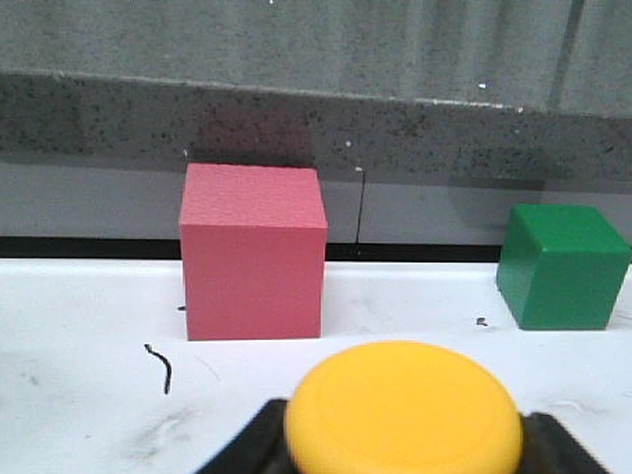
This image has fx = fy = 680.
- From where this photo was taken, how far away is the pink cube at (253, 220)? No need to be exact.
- Looks like 28 cm.
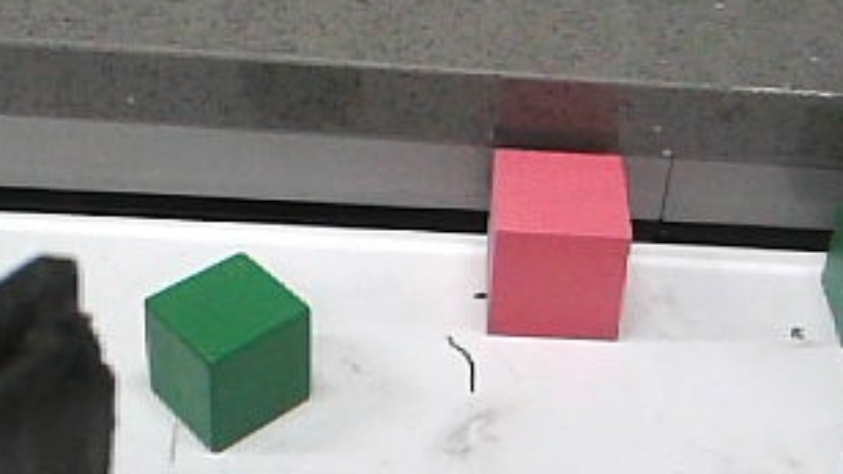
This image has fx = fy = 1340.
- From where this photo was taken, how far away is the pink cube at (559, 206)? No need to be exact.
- Looks like 59 cm.
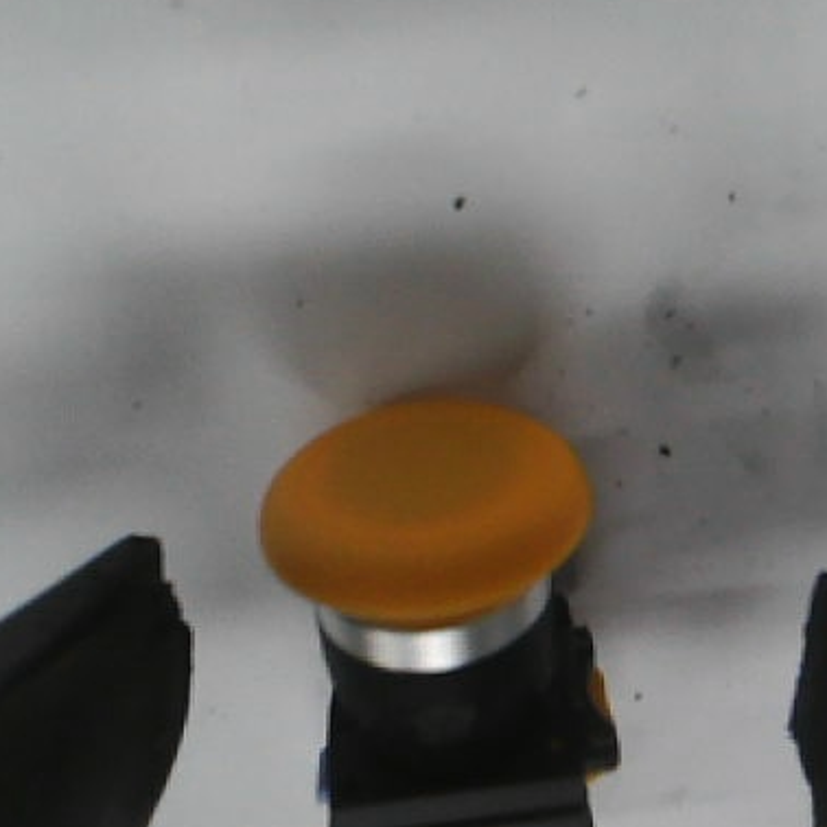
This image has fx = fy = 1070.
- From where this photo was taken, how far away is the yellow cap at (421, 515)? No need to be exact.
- Looks like 12 cm.
